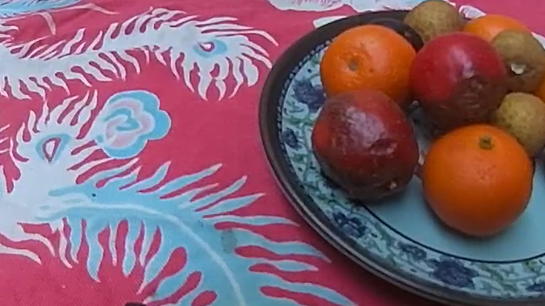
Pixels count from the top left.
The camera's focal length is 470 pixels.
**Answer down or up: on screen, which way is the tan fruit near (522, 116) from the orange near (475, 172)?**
Up

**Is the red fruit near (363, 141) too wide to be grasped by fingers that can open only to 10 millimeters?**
Yes

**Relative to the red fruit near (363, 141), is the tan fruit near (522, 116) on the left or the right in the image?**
Right

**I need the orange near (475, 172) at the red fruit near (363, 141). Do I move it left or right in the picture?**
Left

